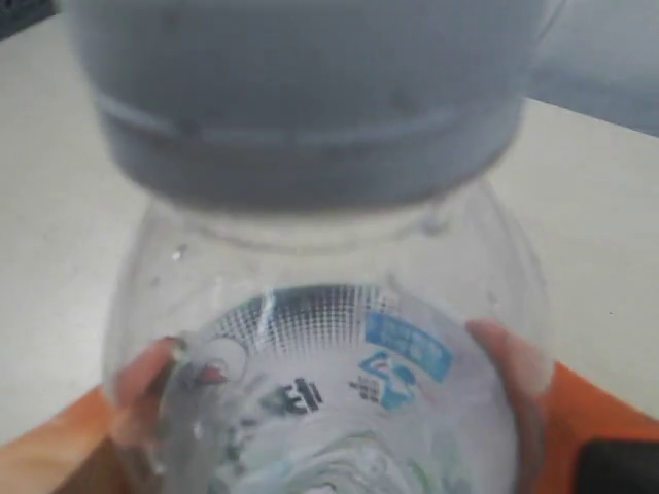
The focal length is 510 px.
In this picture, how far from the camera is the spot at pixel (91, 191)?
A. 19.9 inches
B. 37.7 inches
A. 19.9 inches
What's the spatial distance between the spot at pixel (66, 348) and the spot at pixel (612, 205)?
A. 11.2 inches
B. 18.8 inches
B. 18.8 inches
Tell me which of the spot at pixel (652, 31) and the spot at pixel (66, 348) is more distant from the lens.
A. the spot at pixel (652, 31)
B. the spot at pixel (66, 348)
A. the spot at pixel (652, 31)
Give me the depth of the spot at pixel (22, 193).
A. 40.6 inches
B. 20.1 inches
B. 20.1 inches
